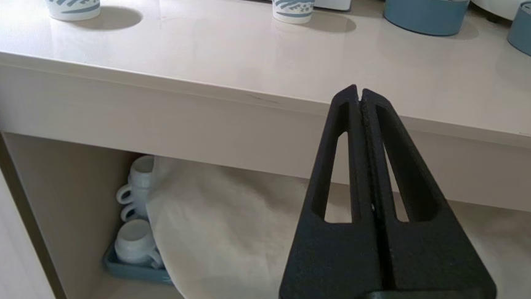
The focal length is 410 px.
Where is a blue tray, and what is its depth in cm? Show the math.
Pixel: (123, 271)
Edges: (104, 255), (162, 284)
Span in the image = √((162 - 104)² + (284 - 255)²) = 65 px
Real span ≈ 11.5 cm
Distance = focal length × real span / span in the image = 410 × 11.5 / 65 = 72.5 cm
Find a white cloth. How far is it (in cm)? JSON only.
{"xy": [224, 211], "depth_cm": 67.7}
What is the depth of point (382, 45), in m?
0.51
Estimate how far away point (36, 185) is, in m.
0.51
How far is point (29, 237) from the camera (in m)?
0.52
